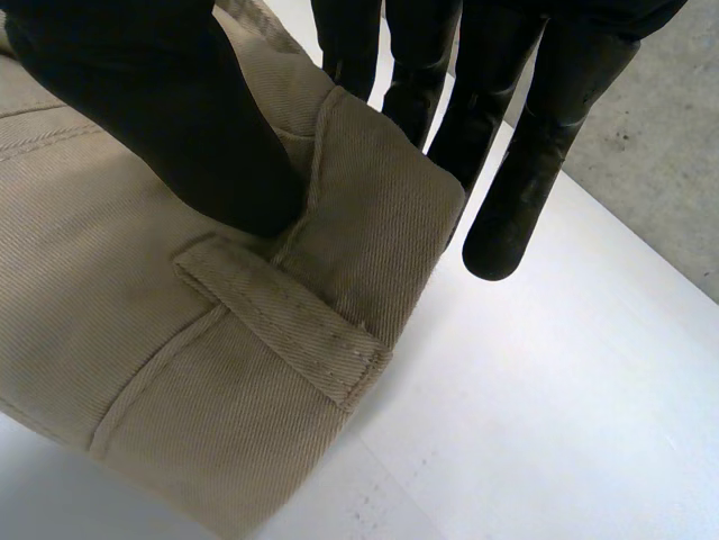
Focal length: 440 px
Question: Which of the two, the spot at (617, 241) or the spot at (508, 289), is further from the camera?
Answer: The spot at (617, 241)

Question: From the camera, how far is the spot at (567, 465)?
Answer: 0.212 m

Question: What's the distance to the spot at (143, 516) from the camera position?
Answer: 0.128 m

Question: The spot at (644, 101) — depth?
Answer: 0.528 m

